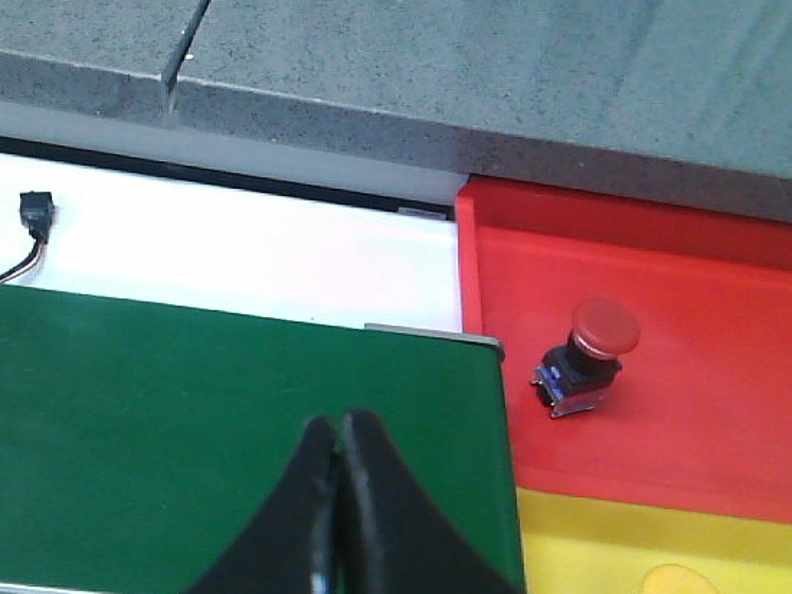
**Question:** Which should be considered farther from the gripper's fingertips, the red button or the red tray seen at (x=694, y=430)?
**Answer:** the red tray

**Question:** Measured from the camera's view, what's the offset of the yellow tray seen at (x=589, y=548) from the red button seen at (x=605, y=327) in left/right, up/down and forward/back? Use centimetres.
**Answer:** left 1.3 centimeters, down 11.9 centimeters and back 0.9 centimeters

